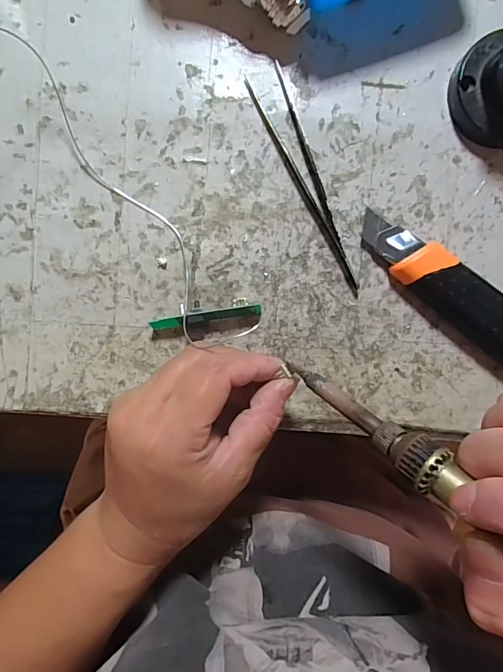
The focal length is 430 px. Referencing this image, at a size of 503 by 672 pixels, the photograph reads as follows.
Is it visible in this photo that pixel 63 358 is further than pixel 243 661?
Yes

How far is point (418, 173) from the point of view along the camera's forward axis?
24.3 cm

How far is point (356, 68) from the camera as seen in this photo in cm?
23.9

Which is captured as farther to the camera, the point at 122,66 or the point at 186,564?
the point at 186,564

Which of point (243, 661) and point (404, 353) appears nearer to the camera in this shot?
point (243, 661)

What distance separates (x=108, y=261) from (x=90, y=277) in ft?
0.046

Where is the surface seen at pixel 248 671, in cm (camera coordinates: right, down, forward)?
(-0.1, 13.9, 17.8)

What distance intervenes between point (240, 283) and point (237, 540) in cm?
16.6

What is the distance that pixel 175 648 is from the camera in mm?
187

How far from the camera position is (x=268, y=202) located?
0.794 feet

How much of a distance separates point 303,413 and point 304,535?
3.17 inches

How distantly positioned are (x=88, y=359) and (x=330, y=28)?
23.0 centimetres

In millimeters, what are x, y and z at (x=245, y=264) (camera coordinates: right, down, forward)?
(-4, -40, 244)

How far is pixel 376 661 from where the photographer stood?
0.188 m

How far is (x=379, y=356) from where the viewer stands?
249mm

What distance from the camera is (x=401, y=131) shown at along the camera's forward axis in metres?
0.240

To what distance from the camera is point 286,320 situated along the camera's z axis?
0.806 feet

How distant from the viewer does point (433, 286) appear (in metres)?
0.232

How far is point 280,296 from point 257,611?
176 millimetres

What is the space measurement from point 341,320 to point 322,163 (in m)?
0.089

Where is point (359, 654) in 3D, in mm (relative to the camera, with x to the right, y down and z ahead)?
(48, 142, 191)
